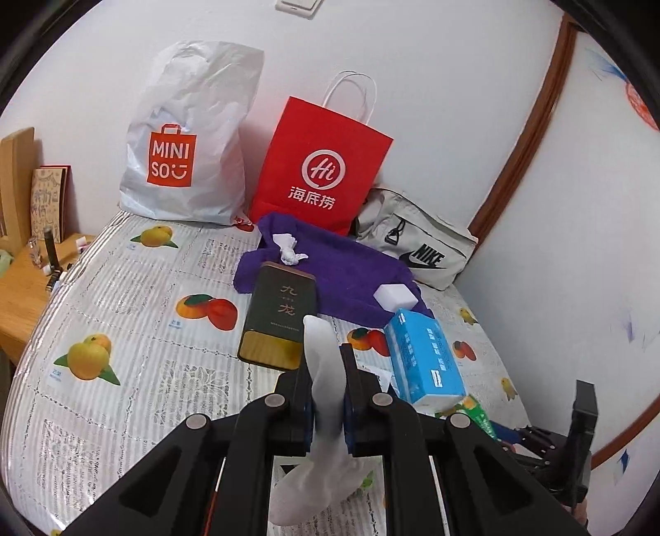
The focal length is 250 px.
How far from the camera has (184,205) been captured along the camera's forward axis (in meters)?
0.37

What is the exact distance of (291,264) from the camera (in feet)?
1.44

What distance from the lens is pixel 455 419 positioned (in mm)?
63

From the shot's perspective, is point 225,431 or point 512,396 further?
point 512,396

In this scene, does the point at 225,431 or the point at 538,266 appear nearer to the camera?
the point at 225,431

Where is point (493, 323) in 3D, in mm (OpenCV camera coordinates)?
(551, 120, 697)

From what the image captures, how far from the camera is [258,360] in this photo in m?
0.28

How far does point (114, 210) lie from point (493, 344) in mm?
1067

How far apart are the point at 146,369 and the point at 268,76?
1.871ft

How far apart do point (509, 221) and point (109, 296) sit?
102.7 centimetres

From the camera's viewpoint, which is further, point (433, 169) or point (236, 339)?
point (433, 169)

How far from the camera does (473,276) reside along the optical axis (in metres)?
0.80

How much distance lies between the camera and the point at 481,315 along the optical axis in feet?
2.46

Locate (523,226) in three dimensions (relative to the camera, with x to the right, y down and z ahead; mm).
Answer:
(641, -195, 621)

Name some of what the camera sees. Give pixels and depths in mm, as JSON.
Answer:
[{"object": "white glove", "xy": [326, 396], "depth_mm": 87}, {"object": "fruit-print tablecloth", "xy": [136, 330], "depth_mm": 233}]

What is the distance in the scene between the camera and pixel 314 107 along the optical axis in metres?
0.37

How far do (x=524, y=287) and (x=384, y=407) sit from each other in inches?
31.53

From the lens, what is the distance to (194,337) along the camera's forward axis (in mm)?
267
